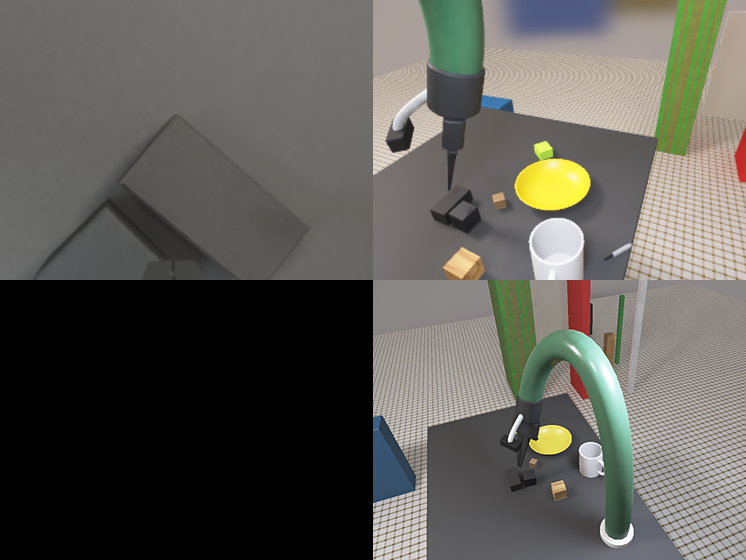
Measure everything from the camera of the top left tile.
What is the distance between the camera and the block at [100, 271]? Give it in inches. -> About 6.2 in.
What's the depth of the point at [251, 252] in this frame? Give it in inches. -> 6.8 in or so.
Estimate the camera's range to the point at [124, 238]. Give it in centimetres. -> It's roughly 15.9 cm from the lens.
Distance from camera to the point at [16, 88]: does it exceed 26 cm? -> No.
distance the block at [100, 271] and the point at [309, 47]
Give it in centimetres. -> Approximately 14.5 cm.
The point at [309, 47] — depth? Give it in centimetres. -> Estimated at 21.4 cm.
